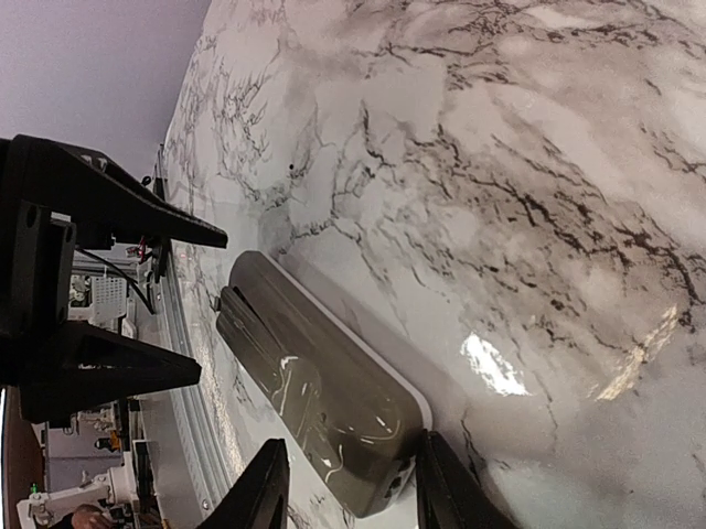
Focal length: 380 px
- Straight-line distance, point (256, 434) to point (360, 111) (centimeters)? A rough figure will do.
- 18 centimetres
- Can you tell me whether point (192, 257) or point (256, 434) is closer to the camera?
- point (256, 434)
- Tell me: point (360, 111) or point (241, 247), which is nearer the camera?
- point (360, 111)
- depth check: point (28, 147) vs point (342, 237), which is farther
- point (342, 237)
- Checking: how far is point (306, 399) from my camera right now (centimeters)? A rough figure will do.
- 12 centimetres
